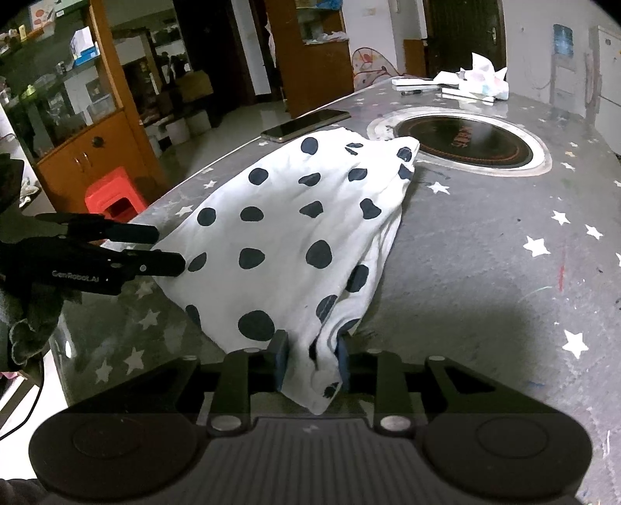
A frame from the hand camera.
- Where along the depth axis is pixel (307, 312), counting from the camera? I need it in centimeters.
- 15.8 cm
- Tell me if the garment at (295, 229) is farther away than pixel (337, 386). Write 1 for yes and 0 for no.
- 1
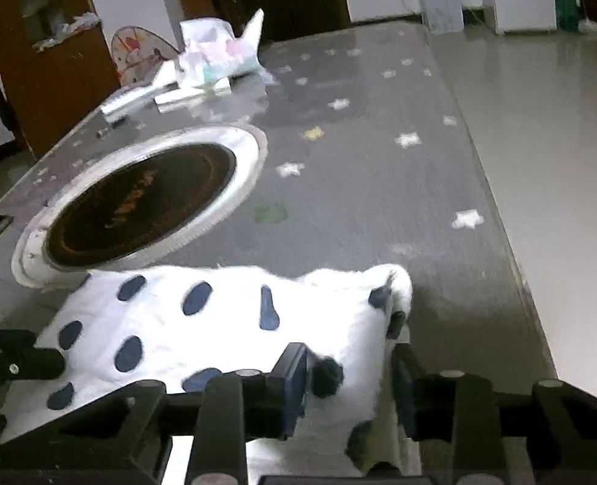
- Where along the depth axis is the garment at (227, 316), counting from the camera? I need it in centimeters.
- 20.6 cm
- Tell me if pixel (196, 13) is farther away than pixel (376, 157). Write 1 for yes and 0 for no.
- 1
